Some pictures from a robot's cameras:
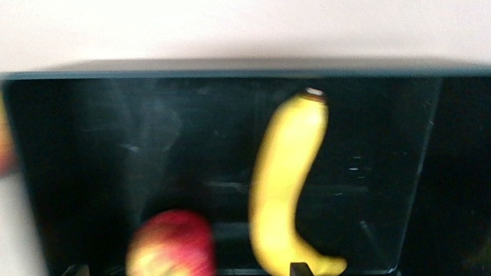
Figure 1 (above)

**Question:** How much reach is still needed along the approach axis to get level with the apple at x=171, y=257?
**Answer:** 10.9 cm along the approach axis.

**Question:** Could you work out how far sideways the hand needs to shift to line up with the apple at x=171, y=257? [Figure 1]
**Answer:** 2.4 cm left, approximately.

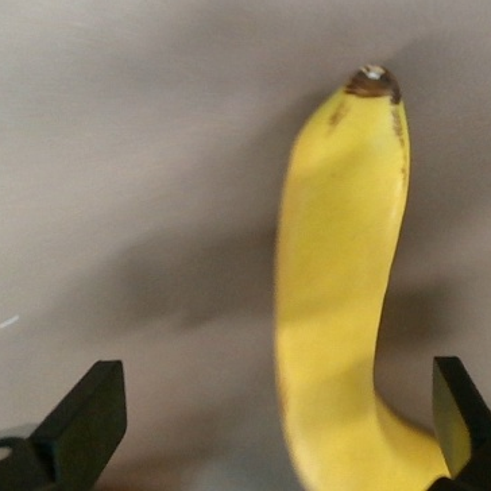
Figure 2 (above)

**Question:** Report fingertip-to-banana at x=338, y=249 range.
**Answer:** 4.8 cm away.

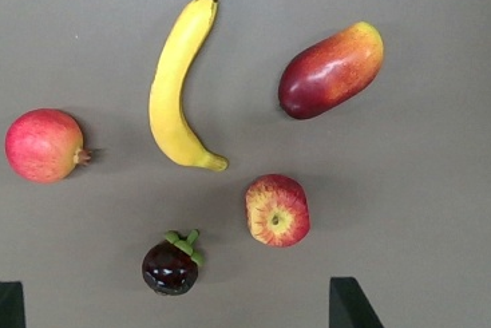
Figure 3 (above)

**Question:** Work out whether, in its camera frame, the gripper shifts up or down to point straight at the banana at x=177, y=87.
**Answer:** Direction: up.

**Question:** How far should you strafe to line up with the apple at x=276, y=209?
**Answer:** Close to 7.3 cm right.

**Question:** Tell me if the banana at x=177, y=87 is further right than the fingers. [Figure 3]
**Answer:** Nope

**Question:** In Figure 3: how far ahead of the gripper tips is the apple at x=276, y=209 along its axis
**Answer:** 35.1 cm.

